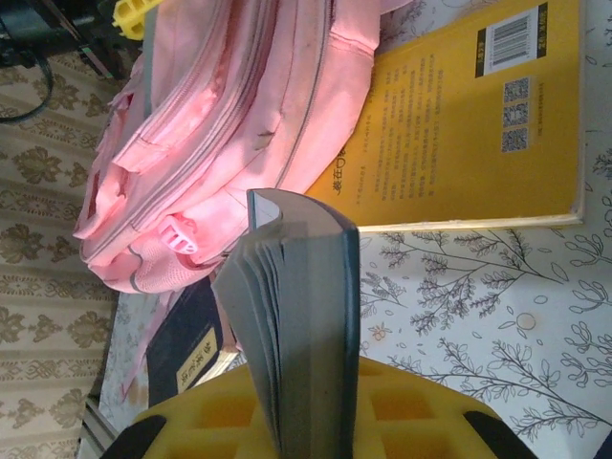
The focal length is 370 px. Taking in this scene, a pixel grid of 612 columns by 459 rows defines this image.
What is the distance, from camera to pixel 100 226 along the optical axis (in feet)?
1.29

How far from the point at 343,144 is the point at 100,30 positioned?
20.5cm

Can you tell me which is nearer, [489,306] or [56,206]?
[489,306]

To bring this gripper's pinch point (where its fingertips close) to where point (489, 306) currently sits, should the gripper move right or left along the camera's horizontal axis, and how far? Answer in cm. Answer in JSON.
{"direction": "right", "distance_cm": 10.2}

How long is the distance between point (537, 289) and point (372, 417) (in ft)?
0.57

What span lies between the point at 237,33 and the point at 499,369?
277mm

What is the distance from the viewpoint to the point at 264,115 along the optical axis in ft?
0.89

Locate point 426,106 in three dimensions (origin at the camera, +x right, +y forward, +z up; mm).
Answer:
(80, 251, 83)

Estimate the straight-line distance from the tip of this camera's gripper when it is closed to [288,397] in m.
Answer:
0.04

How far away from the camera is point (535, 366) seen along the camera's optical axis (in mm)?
190

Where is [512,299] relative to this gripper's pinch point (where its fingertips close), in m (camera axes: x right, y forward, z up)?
(0.111, 0.111, -0.003)

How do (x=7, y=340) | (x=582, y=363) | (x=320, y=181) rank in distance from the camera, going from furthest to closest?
(x=7, y=340)
(x=320, y=181)
(x=582, y=363)

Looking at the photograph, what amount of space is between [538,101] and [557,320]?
0.12 meters

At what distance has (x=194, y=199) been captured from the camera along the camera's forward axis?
0.979ft

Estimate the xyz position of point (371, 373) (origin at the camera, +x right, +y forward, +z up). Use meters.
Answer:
(0.013, 0.080, -0.031)

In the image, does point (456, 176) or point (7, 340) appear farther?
point (7, 340)

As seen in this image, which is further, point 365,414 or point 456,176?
point 456,176

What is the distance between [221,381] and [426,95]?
236 mm

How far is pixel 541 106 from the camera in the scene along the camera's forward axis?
0.647ft

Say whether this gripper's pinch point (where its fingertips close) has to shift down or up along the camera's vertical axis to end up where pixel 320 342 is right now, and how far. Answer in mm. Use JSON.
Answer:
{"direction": "up", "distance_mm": 18}

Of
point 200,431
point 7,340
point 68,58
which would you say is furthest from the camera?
point 68,58

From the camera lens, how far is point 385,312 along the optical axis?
0.856 feet

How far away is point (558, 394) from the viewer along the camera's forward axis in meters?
0.18

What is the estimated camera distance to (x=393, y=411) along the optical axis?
2.85 inches

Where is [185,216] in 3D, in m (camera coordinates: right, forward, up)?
(-0.108, 0.326, 0.011)

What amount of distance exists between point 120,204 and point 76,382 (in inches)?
20.16

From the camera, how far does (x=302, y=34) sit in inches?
10.47
